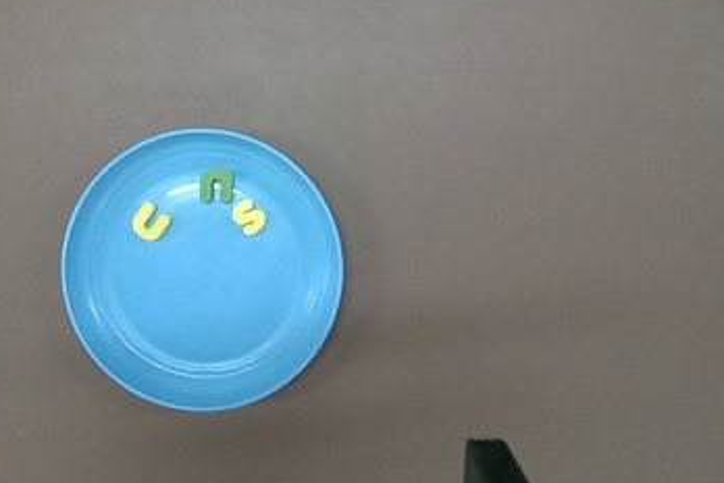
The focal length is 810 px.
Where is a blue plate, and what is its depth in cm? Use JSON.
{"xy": [202, 255], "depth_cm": 58.3}
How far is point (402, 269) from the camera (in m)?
0.58
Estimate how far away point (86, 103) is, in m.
0.59
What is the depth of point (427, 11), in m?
0.59
